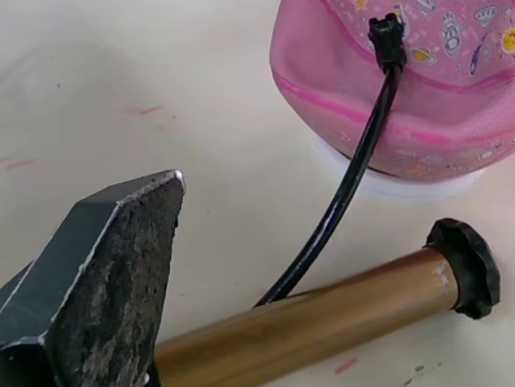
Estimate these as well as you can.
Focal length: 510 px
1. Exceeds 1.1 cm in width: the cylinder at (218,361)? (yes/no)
yes
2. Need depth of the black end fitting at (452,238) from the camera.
about 22.9 cm
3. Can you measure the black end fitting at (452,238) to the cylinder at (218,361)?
about 11.3 cm
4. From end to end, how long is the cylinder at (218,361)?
about 12.6 cm
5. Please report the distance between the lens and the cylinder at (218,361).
about 18.7 cm
